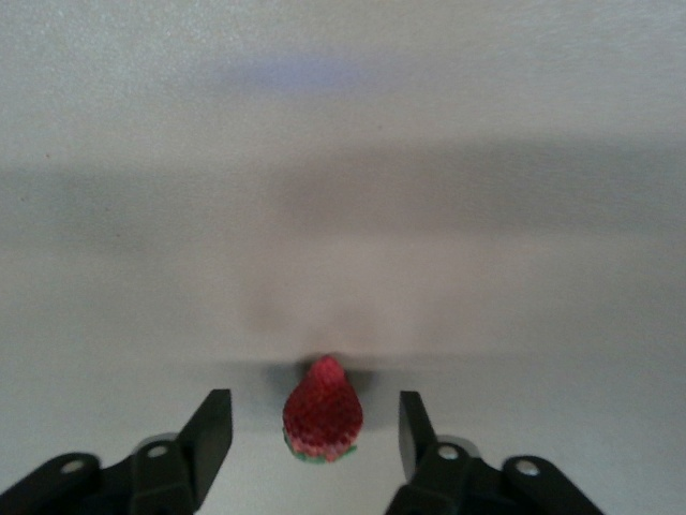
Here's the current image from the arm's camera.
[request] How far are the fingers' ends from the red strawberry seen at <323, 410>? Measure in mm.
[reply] 8 mm
